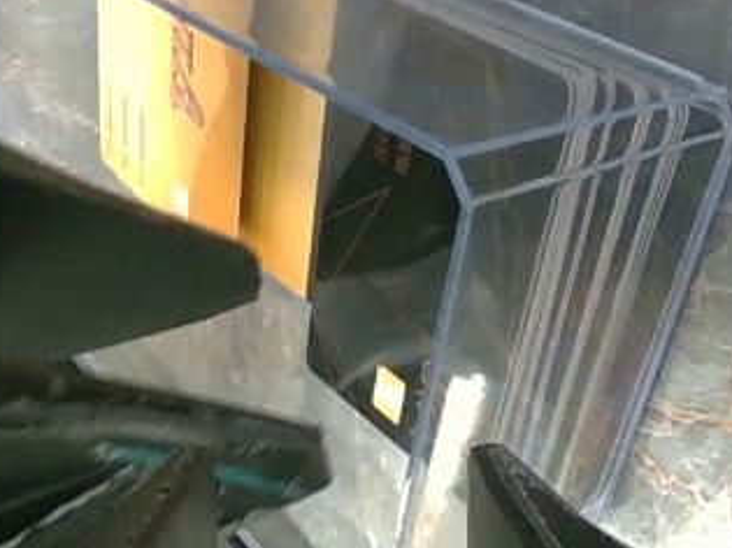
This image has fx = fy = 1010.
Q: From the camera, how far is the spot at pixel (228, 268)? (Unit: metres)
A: 0.212 meters
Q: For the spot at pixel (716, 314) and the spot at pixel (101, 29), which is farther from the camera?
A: The spot at pixel (101, 29)
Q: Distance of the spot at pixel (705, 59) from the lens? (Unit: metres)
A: 0.161 meters
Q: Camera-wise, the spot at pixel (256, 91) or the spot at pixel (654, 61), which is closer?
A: The spot at pixel (654, 61)
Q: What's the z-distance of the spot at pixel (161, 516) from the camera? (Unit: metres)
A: 0.109 meters
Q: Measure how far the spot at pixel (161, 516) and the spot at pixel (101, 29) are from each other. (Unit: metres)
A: 0.209 meters
